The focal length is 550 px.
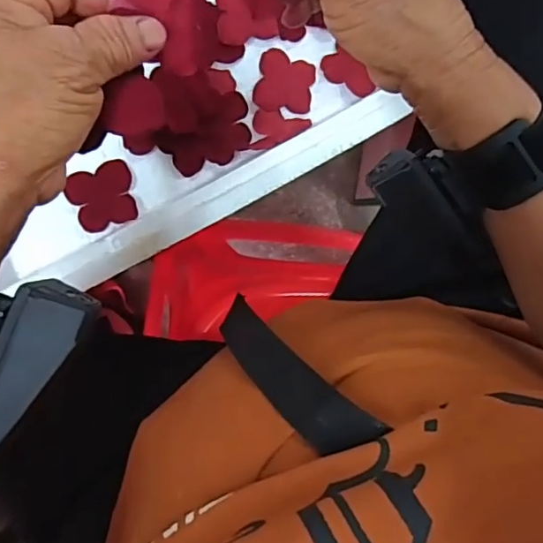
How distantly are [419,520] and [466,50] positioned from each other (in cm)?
19.2

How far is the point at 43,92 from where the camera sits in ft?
0.66

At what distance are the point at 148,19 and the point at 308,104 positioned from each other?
0.23m

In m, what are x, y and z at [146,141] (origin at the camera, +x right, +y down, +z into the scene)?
(-0.097, -0.100, 0.418)

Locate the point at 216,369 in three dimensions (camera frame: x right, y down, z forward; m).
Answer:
(-0.035, 0.061, 0.360)

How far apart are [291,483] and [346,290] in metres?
0.25

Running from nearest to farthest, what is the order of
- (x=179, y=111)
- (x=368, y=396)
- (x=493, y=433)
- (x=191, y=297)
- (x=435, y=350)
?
1. (x=493, y=433)
2. (x=368, y=396)
3. (x=435, y=350)
4. (x=179, y=111)
5. (x=191, y=297)

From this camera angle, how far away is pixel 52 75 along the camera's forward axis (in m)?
0.20

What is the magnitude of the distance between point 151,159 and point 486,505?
340 mm

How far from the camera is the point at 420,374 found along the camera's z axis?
259mm

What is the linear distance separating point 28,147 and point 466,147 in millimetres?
197

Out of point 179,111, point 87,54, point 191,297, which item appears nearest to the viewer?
point 87,54

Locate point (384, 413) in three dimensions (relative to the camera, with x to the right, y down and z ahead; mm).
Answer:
(47, 58, 237)

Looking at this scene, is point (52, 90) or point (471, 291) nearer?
point (52, 90)

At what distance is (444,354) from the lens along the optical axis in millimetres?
277

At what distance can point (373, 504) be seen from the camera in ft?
0.59

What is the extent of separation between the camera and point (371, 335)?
29.3 centimetres

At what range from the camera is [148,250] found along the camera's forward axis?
1.266 ft

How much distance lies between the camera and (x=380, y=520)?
175mm

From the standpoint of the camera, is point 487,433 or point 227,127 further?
point 227,127

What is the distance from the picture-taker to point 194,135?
0.42m

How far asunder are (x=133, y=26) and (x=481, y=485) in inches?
8.48

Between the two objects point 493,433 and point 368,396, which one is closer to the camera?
point 493,433
